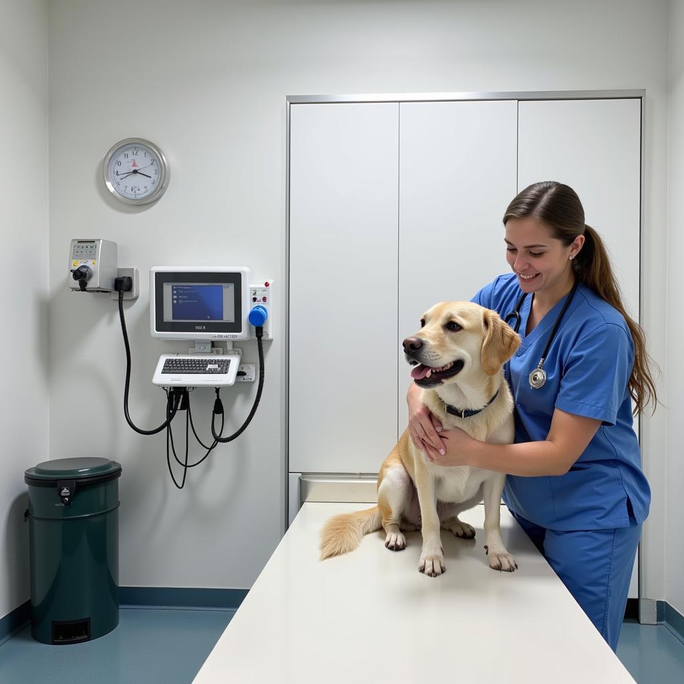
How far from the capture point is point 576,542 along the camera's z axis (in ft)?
4.76

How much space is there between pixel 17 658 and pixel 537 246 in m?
2.56

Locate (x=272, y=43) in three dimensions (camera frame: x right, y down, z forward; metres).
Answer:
(-0.33, -1.42, 2.55)

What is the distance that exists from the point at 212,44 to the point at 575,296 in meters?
2.11

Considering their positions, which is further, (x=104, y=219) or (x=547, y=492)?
(x=104, y=219)

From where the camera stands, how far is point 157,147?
2592 mm

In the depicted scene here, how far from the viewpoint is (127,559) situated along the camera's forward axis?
8.71 ft

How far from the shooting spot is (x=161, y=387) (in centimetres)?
260

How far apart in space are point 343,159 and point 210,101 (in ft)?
2.33

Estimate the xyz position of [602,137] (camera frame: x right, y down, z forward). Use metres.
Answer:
(1.20, -0.94, 2.47)

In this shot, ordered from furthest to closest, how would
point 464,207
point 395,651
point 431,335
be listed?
point 464,207, point 431,335, point 395,651

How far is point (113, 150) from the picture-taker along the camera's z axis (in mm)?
2602

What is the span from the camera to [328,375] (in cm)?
256

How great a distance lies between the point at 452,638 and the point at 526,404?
67 centimetres

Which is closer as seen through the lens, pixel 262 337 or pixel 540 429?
pixel 540 429

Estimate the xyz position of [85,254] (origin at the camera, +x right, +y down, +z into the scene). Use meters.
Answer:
(-1.17, -0.40, 2.45)

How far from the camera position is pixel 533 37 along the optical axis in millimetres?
2496

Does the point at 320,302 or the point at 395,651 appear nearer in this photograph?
the point at 395,651

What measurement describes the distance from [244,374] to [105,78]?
1.59 metres

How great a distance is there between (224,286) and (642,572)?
235 cm

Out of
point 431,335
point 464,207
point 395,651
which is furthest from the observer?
point 464,207

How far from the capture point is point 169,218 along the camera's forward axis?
262 centimetres

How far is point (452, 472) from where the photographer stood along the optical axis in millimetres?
1473
